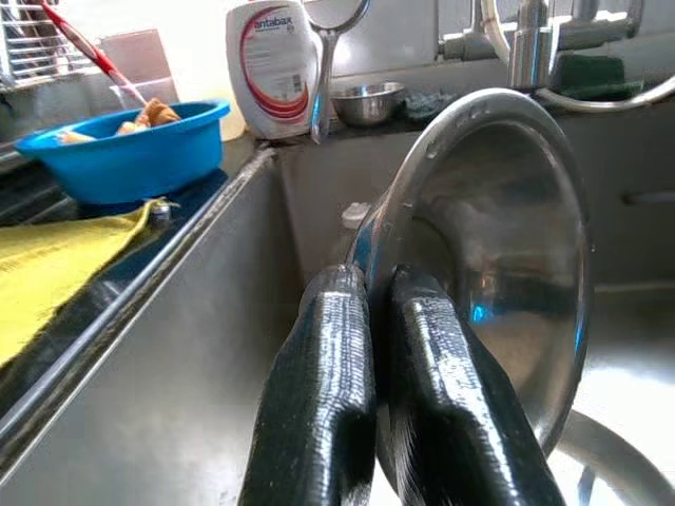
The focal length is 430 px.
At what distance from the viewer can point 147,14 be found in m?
0.45

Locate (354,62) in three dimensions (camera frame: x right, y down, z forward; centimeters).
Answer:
(1.6, -21.0, 46.8)

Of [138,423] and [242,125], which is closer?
[138,423]

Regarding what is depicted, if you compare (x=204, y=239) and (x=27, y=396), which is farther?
(x=204, y=239)

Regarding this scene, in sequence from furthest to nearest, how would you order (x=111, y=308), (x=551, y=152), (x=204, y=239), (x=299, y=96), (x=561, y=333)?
(x=299, y=96), (x=204, y=239), (x=111, y=308), (x=561, y=333), (x=551, y=152)

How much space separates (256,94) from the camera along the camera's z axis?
43.6 centimetres

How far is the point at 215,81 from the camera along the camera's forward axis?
454 millimetres

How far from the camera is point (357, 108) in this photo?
1.443 ft

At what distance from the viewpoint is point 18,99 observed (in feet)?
1.33

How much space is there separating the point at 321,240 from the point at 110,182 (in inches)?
9.73

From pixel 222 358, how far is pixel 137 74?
14.40 inches

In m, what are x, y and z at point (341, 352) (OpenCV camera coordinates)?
(0.000, 0.015, 0.062)

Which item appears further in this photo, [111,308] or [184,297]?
[184,297]

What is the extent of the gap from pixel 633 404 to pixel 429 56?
398mm

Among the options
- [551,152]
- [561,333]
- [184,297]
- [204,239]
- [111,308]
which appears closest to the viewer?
[551,152]

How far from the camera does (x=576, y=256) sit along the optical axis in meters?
0.17

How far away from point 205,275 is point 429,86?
0.34m

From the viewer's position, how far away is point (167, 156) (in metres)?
0.32

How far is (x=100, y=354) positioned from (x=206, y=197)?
163 mm

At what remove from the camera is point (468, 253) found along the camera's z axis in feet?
0.57

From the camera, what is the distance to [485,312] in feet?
0.58

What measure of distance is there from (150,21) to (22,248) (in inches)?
11.88

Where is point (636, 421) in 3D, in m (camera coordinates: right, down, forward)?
(0.260, 0.151, 0.365)
